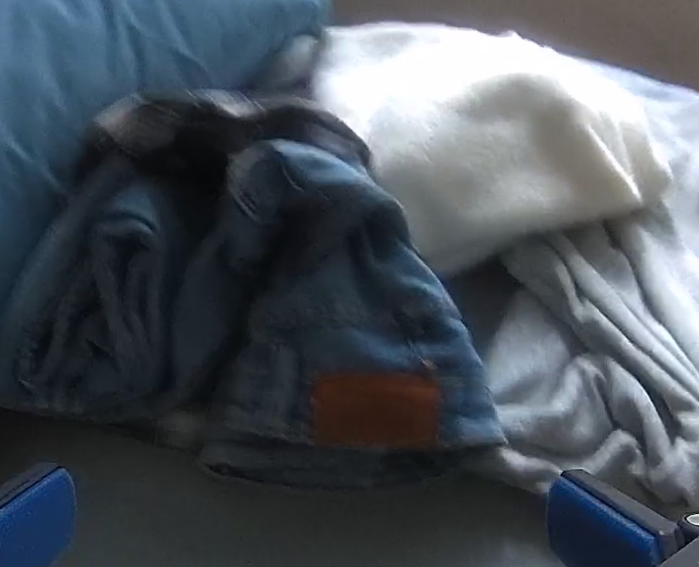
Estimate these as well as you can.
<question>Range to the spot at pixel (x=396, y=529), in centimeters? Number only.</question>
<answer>35.0</answer>
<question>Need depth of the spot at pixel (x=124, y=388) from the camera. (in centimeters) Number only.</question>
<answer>37.5</answer>
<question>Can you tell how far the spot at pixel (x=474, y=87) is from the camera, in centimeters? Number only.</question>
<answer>47.1</answer>
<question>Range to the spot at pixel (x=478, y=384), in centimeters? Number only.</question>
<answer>34.7</answer>
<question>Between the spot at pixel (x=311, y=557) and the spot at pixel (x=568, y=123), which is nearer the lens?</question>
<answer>spot at pixel (x=311, y=557)</answer>
